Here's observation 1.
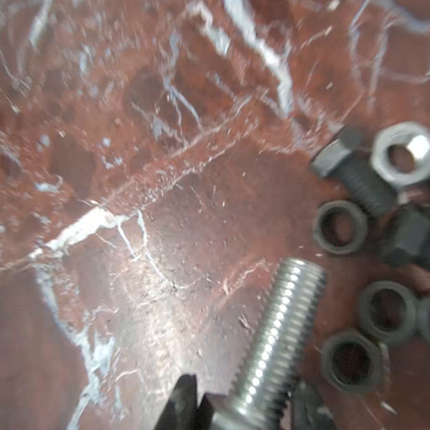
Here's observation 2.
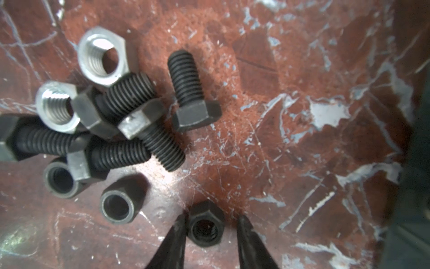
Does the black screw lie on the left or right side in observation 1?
right

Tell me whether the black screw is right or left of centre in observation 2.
left

